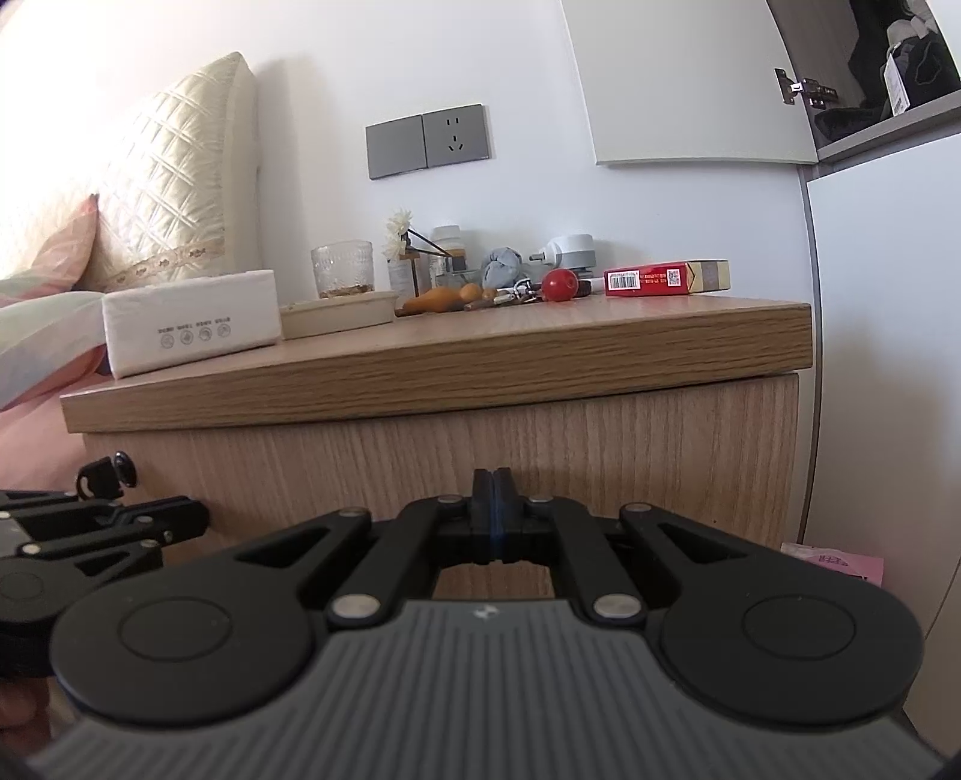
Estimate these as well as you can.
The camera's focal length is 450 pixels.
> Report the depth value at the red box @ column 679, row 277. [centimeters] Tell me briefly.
Around 27.0 cm.
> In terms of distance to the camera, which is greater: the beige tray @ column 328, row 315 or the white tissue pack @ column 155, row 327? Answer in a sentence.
The beige tray is deeper.
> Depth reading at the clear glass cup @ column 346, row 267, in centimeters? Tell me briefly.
49.5 cm.
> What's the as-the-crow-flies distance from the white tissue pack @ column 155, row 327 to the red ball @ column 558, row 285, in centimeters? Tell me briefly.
roughly 32.1 cm
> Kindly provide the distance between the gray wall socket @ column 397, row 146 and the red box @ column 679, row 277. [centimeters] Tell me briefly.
approx 48.0 cm
